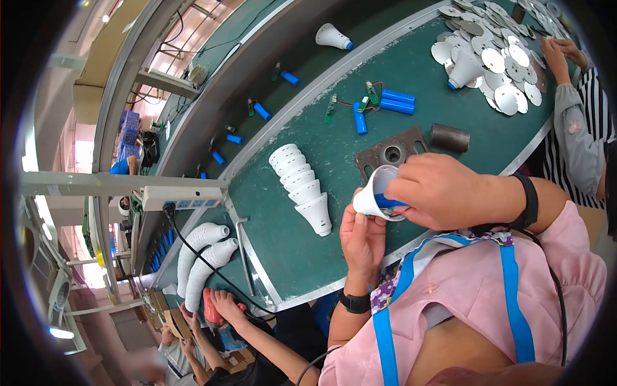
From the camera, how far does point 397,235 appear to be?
0.341 m

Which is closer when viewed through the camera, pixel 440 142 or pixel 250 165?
pixel 440 142

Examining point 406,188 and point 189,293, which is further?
point 189,293

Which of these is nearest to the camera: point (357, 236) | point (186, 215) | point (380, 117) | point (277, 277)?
point (357, 236)

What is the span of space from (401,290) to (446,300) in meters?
0.055

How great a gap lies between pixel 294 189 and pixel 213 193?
0.254m

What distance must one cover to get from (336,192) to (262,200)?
19.1cm

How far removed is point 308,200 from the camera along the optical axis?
0.354 meters

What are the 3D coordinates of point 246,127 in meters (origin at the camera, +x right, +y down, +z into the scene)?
(-0.206, -0.183, 0.508)

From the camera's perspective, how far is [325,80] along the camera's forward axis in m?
0.405

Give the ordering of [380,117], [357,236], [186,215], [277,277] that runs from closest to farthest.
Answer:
[357,236] < [380,117] < [277,277] < [186,215]

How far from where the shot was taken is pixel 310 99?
0.419m

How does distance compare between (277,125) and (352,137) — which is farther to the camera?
(277,125)

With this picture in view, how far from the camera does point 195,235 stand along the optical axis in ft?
1.666

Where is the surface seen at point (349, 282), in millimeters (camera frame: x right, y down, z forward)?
(49, 148, 301)

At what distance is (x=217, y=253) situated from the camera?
47.2cm

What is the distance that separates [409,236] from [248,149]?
436 millimetres

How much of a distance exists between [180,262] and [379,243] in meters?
0.719

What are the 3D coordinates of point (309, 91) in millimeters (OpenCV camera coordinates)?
(-23, -236, 419)

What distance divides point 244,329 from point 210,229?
1.007 feet

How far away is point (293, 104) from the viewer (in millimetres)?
437

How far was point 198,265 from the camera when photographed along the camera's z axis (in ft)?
1.699

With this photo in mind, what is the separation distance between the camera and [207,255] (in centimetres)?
48.6
